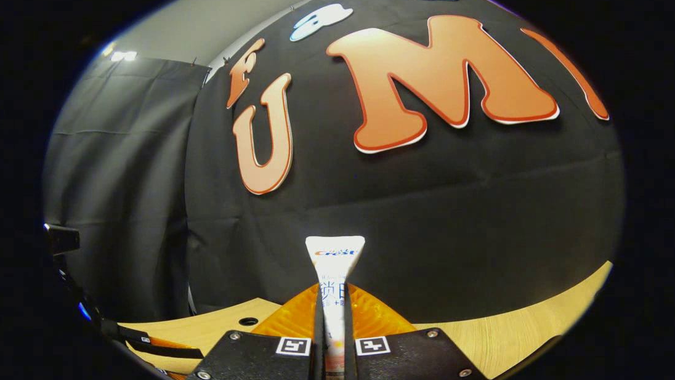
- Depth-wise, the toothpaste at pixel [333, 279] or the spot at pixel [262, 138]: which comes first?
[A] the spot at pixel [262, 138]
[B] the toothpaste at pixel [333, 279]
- B
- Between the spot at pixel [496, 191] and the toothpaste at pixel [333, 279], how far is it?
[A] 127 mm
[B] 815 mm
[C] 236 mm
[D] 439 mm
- C
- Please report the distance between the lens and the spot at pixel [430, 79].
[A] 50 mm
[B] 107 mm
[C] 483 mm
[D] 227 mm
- D
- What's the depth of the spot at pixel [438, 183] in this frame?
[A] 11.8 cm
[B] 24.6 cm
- B
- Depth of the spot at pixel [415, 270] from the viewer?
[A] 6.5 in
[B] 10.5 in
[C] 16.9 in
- B
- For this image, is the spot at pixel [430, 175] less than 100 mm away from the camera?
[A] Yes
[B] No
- B
